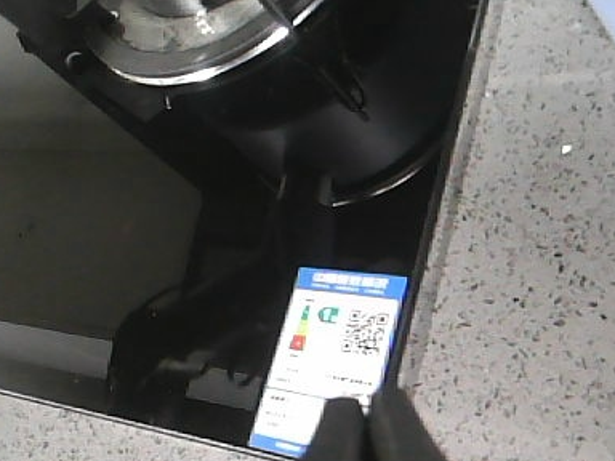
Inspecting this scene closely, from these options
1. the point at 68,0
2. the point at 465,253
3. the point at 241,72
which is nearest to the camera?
the point at 465,253

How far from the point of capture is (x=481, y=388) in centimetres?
24.5

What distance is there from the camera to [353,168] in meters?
0.305

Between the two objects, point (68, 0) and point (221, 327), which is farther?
point (68, 0)

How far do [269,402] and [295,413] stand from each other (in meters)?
0.012

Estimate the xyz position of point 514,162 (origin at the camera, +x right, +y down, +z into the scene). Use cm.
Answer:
(7.3, -2.4, 27.1)

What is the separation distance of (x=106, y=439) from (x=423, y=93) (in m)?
0.184

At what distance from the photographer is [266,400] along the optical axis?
0.914 ft

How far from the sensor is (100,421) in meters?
0.322

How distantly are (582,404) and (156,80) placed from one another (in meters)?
0.246

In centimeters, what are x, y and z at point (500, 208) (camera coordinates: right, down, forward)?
(6.7, -0.8, 26.7)

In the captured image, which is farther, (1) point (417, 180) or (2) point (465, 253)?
(1) point (417, 180)

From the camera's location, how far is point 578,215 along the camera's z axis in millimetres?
251

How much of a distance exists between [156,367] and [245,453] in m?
0.058

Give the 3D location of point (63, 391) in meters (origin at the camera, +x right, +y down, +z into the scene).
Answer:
(-0.101, 0.067, 0.338)

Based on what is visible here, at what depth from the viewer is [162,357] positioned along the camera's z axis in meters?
0.315

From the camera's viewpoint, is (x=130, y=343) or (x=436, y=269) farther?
(x=130, y=343)

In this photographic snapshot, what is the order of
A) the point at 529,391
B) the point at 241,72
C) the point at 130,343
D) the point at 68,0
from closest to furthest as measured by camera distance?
the point at 529,391
the point at 130,343
the point at 241,72
the point at 68,0

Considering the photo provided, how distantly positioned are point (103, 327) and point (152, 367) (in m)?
0.037

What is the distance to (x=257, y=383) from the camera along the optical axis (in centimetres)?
28.5

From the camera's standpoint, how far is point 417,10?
0.322 metres

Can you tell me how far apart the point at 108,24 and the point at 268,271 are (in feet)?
0.591

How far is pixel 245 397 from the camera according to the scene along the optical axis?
285mm
